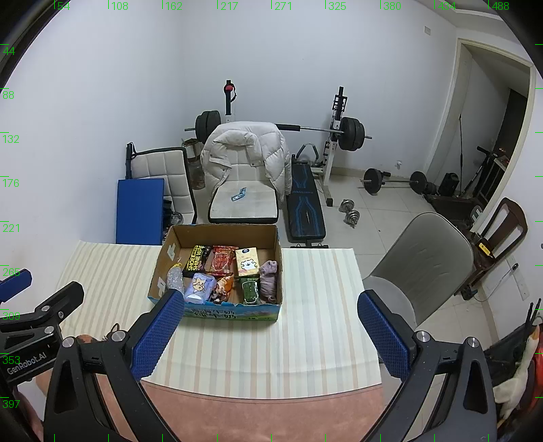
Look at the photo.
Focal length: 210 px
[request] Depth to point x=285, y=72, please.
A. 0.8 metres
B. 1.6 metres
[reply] B.
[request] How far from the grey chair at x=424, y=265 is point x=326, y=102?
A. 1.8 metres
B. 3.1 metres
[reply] A.
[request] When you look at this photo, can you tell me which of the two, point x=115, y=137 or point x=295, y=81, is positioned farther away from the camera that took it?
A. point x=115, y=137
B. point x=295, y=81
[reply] B.
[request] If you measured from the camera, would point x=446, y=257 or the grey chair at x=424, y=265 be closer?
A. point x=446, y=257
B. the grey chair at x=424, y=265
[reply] A.
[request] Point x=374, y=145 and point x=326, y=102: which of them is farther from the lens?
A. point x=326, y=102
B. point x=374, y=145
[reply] B.
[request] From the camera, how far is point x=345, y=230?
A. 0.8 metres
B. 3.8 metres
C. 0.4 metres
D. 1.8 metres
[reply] D.
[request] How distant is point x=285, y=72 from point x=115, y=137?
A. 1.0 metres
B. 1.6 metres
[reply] B.
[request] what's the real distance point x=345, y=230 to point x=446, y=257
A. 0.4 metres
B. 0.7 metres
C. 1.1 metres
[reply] C.
